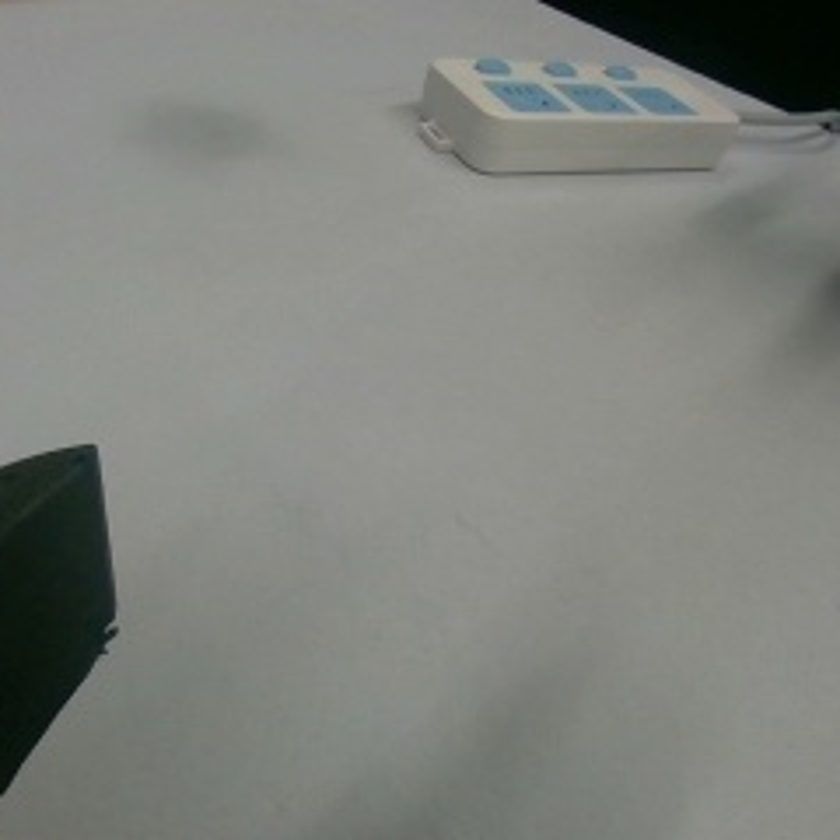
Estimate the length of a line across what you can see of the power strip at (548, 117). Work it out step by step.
Real size ~ 16.9 cm
Endpoints: (421, 117), (736, 117)
Size in pixels = 736 - 421 = 315 px
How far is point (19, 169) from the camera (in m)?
0.278
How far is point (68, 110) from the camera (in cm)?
31.7
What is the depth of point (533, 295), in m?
0.290
